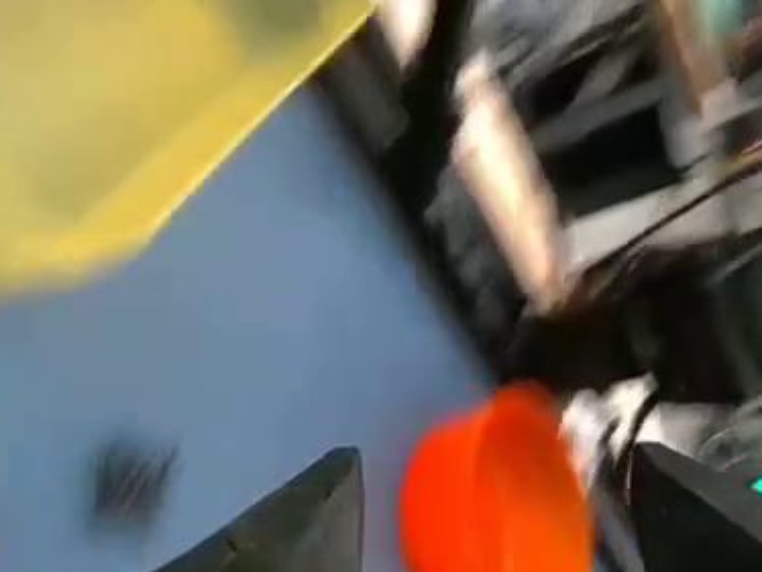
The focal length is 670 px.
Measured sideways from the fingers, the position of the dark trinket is 99 mm to the left.
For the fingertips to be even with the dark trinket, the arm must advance 81 mm.
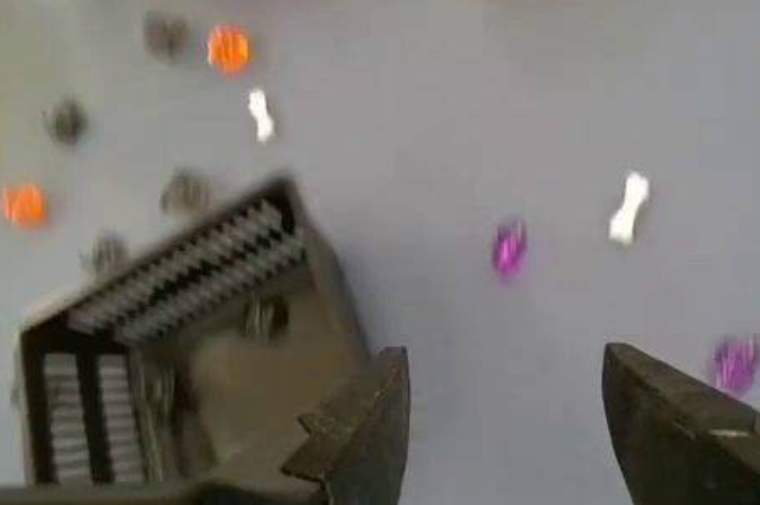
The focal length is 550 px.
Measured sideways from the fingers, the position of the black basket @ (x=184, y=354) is 148 mm to the left.
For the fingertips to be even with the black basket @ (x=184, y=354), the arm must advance 157 mm.
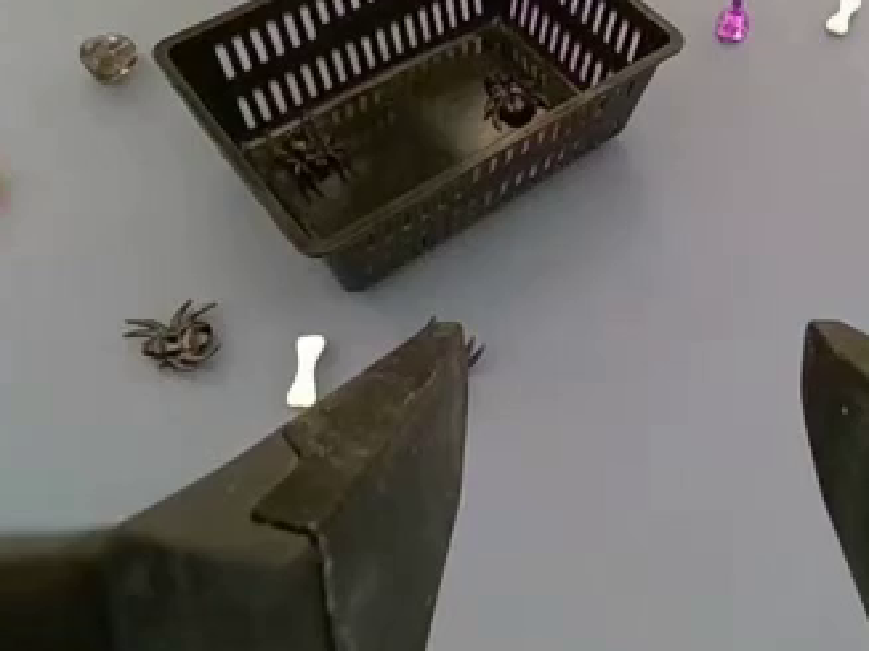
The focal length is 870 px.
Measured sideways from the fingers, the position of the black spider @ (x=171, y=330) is 140 mm to the left.
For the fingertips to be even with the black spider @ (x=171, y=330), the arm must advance 164 mm.
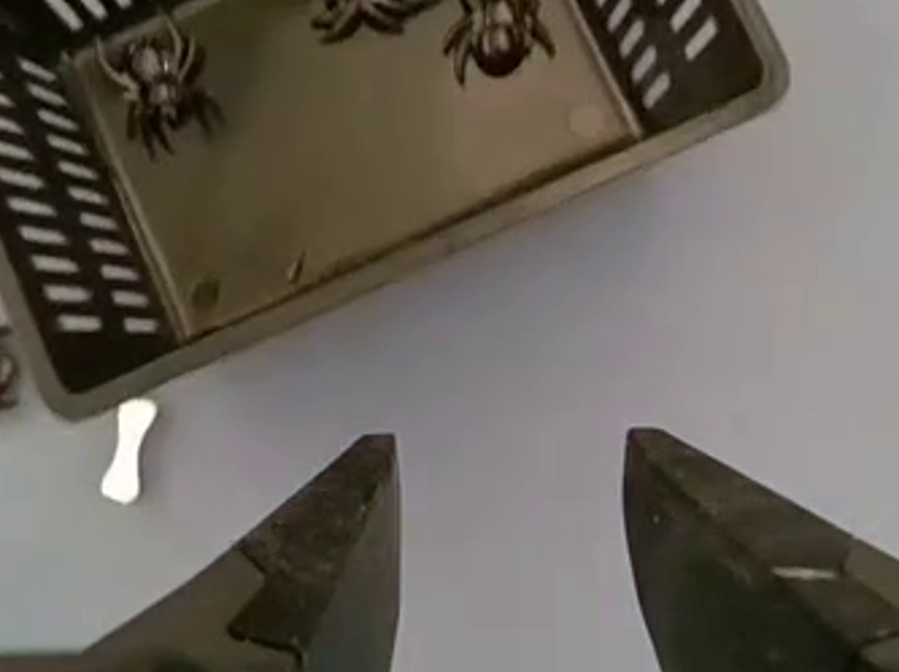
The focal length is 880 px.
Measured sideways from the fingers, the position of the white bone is 85 mm to the left.
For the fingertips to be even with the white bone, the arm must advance 100 mm.
